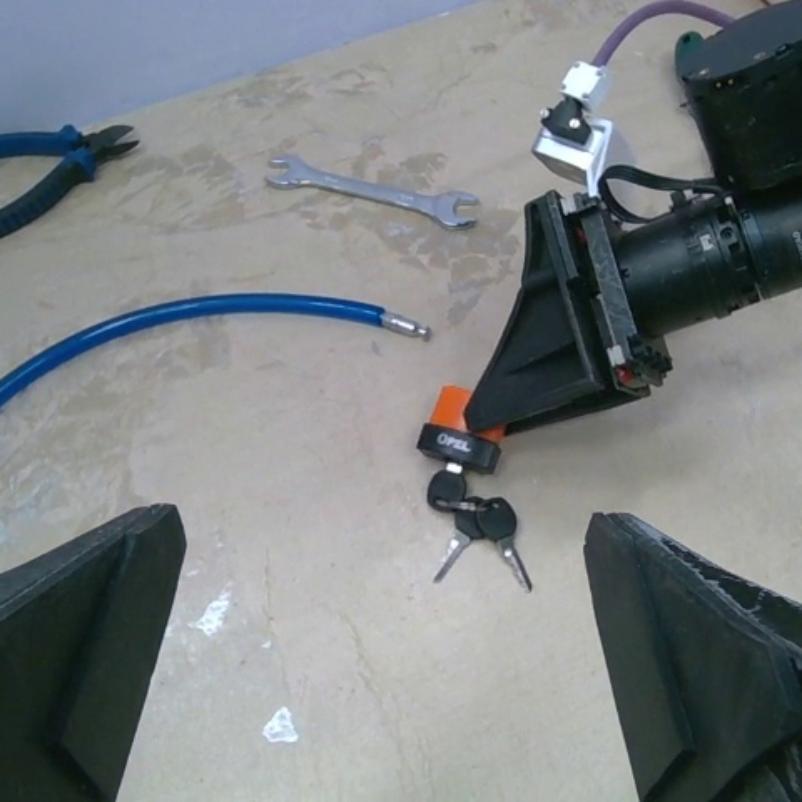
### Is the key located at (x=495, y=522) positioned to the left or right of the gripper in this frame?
right

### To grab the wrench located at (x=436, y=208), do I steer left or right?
right

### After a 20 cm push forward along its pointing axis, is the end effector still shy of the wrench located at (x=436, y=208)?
yes

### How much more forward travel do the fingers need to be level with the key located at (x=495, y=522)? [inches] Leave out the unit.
5.3

